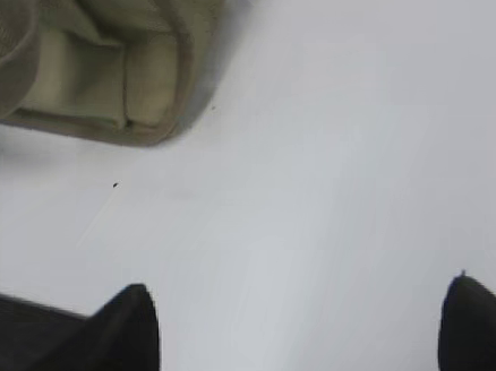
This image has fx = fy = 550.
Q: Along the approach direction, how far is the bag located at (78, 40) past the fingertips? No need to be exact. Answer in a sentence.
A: The axial distance from the jaws to the bag located at (78, 40) is 209 mm.
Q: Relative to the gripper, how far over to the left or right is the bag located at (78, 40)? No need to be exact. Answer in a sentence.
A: The left-right offset of the bag located at (78, 40) with respect to the end effector is 113 mm to the left.
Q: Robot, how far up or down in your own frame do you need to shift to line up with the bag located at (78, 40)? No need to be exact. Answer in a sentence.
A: Measured in the wrist cam image, the bag located at (78, 40)'s vertical distance from the end effector's aim line is 34 mm up.
